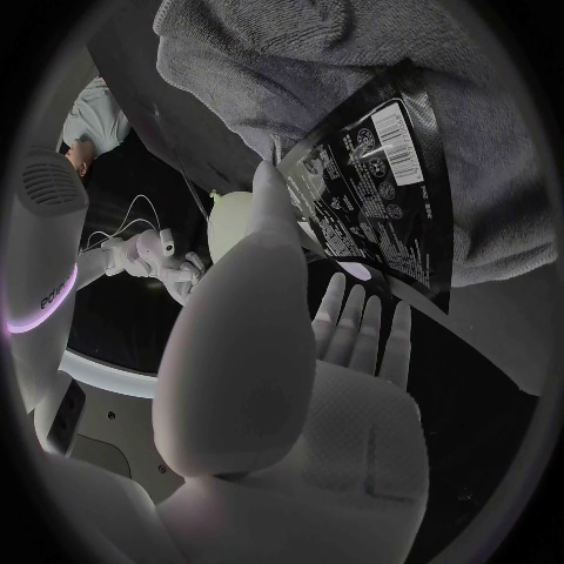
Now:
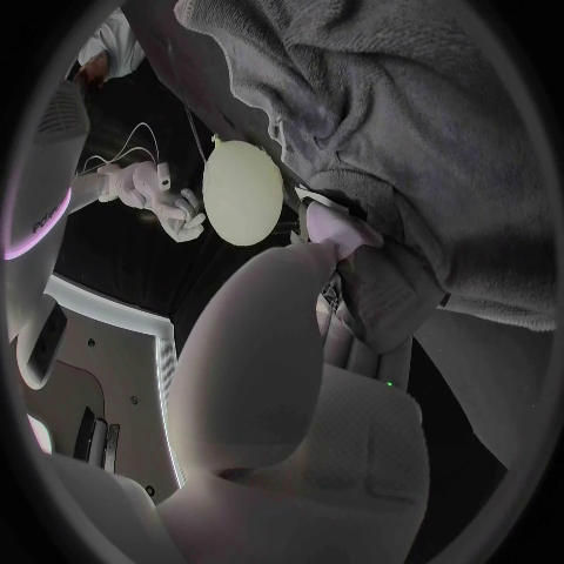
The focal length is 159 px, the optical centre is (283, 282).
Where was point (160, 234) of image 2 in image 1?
[168, 300]
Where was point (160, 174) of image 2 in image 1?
[163, 240]
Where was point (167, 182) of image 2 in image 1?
[171, 247]
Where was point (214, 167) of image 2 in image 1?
[216, 221]
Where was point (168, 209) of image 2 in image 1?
[174, 273]
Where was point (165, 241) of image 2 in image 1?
[174, 306]
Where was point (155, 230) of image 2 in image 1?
[163, 297]
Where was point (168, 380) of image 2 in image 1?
hidden
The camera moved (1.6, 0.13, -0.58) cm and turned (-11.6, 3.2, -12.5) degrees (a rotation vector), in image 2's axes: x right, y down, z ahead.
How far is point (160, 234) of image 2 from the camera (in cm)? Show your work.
Match in image 1: (168, 300)
Lens distortion: too large to triangulate
Estimated depth ≈ 111.5 cm
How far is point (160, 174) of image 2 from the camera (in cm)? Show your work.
Match in image 1: (163, 240)
Lens distortion: too large to triangulate
Estimated depth ≈ 29.1 cm
